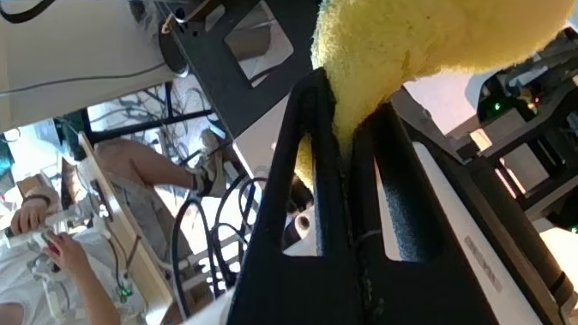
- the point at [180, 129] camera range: 8.5 feet.
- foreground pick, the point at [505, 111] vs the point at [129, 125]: The point at [505, 111].
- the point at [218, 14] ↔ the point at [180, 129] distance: 7.1 feet.
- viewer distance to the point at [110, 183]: 6.0 feet.
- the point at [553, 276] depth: 1.6 feet.
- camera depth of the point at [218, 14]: 1.6 feet.
